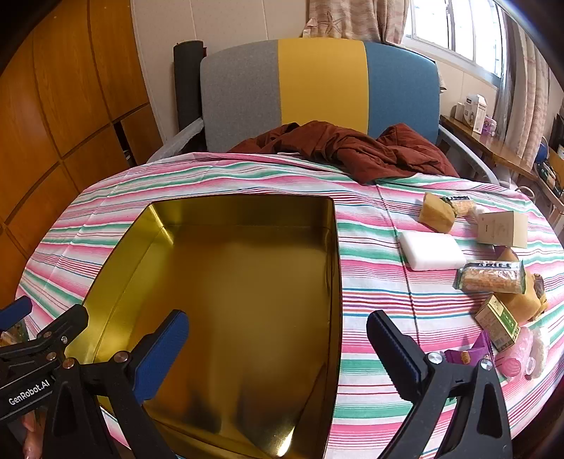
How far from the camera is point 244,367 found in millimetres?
178

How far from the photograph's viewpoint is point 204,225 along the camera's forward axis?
31.1 cm

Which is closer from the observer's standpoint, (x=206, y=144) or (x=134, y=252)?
(x=134, y=252)

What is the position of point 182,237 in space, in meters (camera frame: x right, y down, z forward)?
(-0.140, -0.014, 0.301)

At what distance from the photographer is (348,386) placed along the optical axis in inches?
5.98

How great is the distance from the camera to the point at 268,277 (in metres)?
0.242

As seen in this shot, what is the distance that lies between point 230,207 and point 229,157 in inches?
9.36

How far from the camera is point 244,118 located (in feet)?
2.752

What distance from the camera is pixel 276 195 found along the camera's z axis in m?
0.259

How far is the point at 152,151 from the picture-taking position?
1135 millimetres

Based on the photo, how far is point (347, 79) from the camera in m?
0.660

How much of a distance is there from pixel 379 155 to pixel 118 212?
1.895 feet

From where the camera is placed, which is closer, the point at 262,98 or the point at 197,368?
the point at 197,368

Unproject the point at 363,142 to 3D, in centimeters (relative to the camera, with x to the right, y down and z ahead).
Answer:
(17.0, -20.2, 36.5)

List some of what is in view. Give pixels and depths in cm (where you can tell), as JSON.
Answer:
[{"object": "beige cardboard box", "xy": [502, 230]}, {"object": "tan wedge-shaped sponge", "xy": [435, 212], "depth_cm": 26.0}, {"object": "small green carton", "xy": [497, 321]}, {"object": "worktop", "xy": [374, 300], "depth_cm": 20.7}, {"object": "dark red crumpled garment", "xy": [353, 148], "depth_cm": 35.3}, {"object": "clear-wrapped snack bar", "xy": [492, 277]}]

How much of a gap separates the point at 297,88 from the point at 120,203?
2.565 ft

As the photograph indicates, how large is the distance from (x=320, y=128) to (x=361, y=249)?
29.1 cm

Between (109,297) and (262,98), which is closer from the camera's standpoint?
(109,297)
